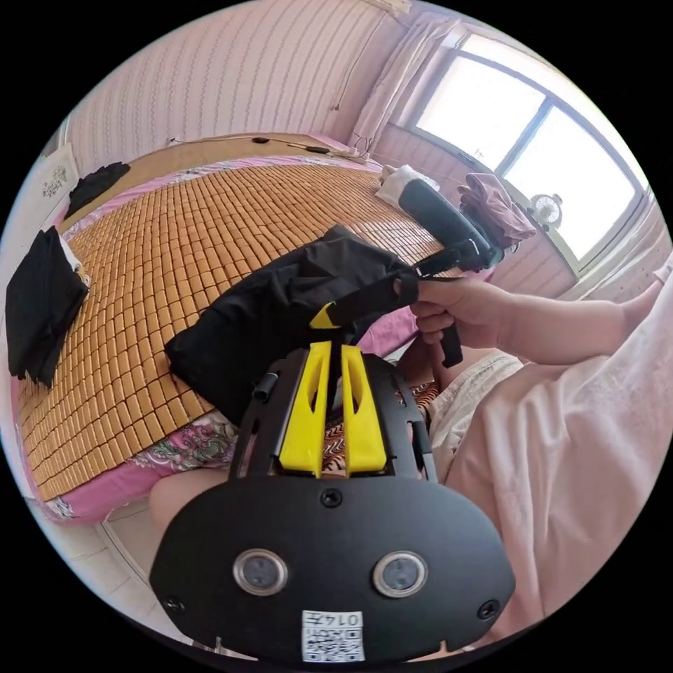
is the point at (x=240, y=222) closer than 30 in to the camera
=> Yes
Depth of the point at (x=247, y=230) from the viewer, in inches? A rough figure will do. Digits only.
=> 16
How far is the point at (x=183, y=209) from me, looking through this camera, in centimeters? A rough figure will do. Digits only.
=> 37
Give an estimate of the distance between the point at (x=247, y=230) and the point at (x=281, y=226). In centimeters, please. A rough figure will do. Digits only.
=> 9
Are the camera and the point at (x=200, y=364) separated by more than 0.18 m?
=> Yes
